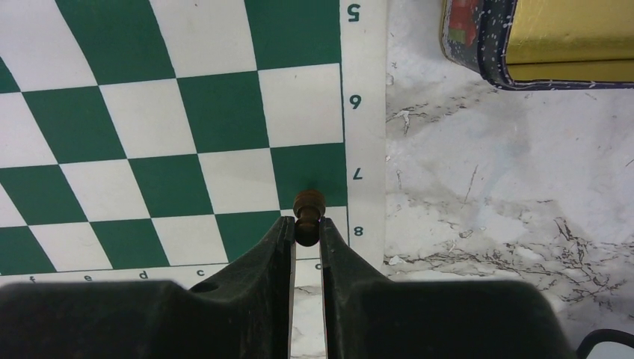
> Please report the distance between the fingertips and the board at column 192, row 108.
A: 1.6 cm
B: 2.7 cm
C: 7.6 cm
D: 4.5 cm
C
